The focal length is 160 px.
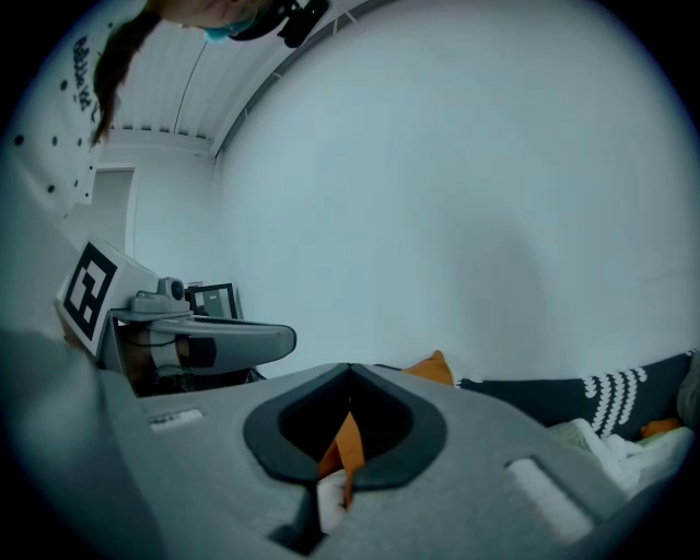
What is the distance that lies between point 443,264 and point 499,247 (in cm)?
15.4

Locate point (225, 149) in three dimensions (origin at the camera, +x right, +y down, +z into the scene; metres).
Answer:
(-1.450, -1.529, 1.321)

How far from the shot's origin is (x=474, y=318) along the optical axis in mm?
387

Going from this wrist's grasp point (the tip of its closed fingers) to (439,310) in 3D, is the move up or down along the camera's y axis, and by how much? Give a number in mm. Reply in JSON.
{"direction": "down", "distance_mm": 30}

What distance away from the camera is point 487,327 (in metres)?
0.37

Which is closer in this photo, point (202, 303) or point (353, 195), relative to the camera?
point (353, 195)

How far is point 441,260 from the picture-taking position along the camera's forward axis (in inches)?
16.62

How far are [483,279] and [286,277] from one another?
82.6 centimetres

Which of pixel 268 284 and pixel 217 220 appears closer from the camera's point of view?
pixel 268 284

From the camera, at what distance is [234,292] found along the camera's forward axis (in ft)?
4.37

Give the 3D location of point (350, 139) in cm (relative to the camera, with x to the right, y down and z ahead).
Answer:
(-0.3, -54.3, 51.6)

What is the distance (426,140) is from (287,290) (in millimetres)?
863

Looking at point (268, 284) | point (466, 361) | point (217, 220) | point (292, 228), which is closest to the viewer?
point (466, 361)

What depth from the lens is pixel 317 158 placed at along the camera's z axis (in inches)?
24.23

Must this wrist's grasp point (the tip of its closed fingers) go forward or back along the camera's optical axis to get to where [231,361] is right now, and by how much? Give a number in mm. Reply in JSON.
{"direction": "back", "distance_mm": 20}

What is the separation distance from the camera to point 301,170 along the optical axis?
2.223 feet

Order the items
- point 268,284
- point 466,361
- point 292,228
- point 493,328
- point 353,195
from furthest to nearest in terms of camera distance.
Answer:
point 268,284
point 292,228
point 353,195
point 466,361
point 493,328

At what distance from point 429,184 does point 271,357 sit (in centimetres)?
52.7

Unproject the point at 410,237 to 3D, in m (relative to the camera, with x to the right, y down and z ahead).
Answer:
(0.174, -0.128, 0.462)

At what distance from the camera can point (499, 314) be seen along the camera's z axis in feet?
1.14

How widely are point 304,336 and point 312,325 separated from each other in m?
0.10

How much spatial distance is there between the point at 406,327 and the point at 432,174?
46.9 centimetres

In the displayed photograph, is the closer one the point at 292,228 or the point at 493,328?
the point at 493,328

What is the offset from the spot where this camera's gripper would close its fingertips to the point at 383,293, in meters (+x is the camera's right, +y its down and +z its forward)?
(0.112, -0.013, 0.427)

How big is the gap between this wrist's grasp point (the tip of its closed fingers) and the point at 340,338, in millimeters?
589

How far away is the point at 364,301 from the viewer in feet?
1.90

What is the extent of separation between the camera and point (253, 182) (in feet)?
3.12
